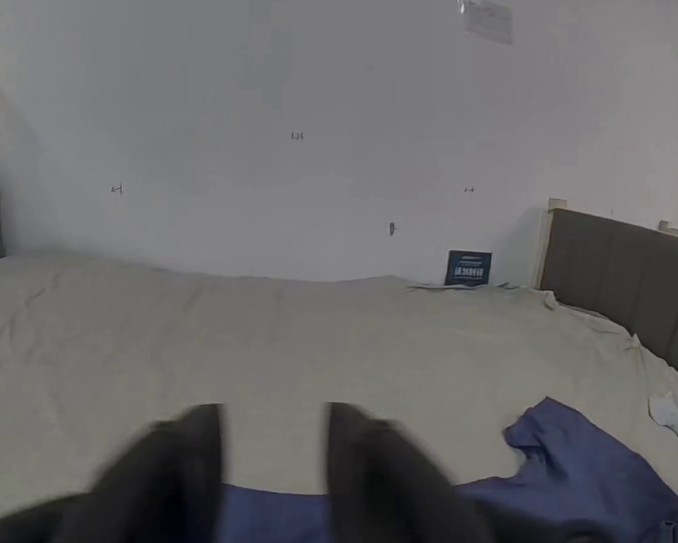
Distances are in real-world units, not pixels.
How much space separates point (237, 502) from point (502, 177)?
4.122 feet

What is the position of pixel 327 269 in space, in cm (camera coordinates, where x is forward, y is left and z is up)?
(123.2, 3.7, 0.7)

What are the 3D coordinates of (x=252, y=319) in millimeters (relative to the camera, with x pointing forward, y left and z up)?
(805, 195, -110)

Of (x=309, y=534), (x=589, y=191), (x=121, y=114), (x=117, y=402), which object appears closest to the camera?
(x=309, y=534)

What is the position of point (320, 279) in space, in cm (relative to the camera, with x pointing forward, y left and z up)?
(123.9, 6.1, -2.8)

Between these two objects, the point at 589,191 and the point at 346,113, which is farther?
the point at 589,191

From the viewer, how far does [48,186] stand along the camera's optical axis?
41.54 inches

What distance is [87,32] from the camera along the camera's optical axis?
0.915 m

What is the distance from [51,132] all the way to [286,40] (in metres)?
0.954

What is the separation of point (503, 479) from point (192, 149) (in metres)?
1.190

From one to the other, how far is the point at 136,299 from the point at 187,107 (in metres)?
0.671

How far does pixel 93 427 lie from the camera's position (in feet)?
1.240

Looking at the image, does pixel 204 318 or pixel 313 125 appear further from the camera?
pixel 313 125

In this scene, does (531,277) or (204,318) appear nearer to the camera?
(204,318)

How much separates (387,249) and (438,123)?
0.461 m

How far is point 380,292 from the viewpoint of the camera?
1.086 metres

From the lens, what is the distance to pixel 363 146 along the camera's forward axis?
114.0 cm

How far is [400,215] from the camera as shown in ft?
3.972

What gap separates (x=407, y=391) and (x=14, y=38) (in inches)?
73.27

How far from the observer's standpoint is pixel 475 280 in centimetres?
129.6

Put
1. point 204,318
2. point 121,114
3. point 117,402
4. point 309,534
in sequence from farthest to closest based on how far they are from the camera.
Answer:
point 121,114 > point 204,318 > point 117,402 > point 309,534

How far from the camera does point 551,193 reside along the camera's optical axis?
122.9cm

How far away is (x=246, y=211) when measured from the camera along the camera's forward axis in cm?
115.9
